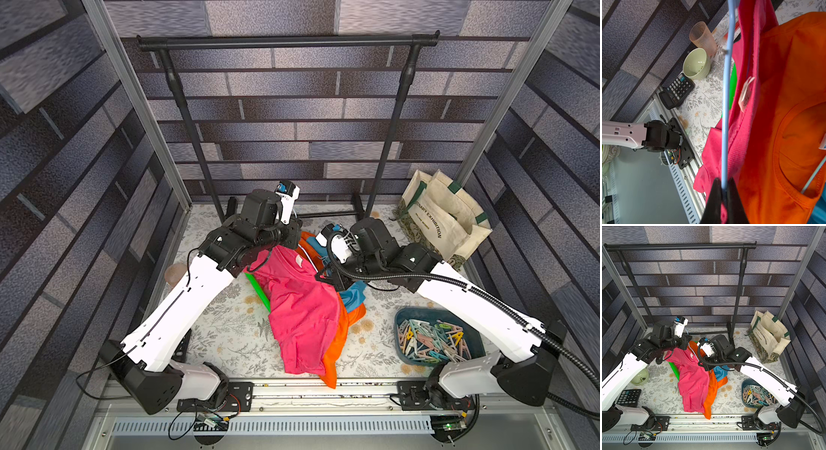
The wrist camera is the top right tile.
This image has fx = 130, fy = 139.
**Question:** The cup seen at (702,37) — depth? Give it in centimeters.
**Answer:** About 44.7 cm.

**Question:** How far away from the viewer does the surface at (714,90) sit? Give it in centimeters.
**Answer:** Roughly 47.6 cm.

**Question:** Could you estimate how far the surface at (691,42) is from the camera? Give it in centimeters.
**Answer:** 62.3 cm.

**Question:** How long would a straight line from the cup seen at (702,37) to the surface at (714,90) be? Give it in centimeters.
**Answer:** approx 17.9 cm

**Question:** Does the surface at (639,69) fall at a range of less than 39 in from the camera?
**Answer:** Yes

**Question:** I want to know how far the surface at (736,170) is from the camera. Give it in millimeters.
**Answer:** 115 mm from the camera.

